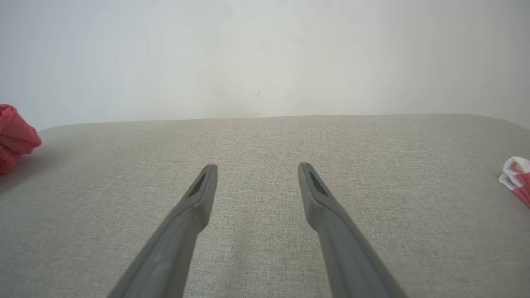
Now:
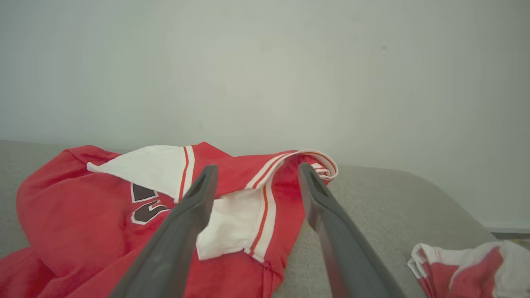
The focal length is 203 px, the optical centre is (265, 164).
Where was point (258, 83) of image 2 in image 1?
[313, 43]
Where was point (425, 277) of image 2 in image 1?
[521, 187]
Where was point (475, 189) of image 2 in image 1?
out of view
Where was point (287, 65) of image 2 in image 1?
[342, 18]
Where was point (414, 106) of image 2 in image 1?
[485, 44]
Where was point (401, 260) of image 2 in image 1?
[491, 177]
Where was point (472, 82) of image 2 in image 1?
out of view
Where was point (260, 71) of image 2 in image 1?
[314, 29]
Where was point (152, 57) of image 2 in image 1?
[213, 34]
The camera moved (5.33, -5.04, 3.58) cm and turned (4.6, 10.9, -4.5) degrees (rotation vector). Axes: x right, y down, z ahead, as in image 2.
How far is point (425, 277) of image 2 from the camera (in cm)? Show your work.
Same point in image 1: (521, 187)
Lens distortion: too large to triangulate
Estimated depth ≈ 18.3 cm
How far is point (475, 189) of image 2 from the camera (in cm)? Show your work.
Same point in image 1: out of view, so can't triangulate
Estimated depth ≈ 57.3 cm
